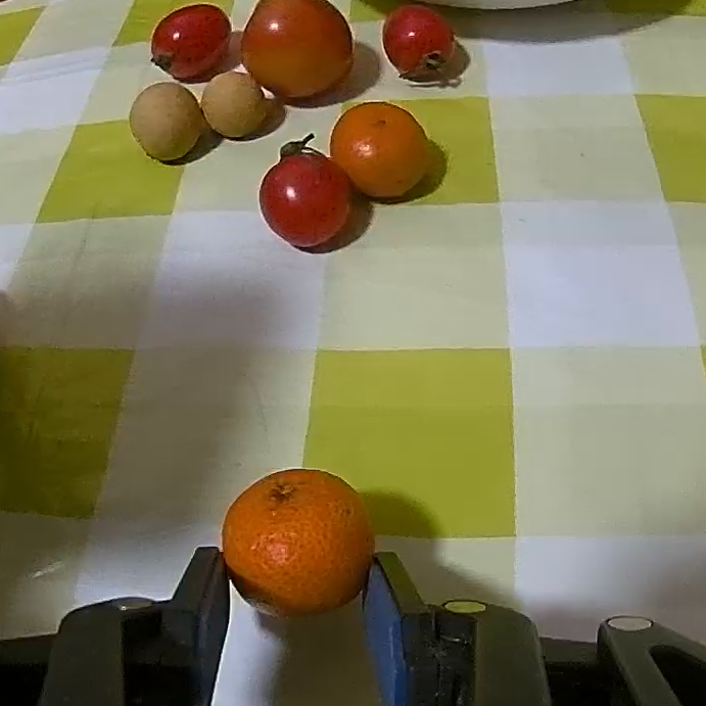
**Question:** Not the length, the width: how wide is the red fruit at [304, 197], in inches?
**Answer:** About 1.1 in, judging by the image.

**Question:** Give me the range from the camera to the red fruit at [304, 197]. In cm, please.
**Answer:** About 23.1 cm from the camera.

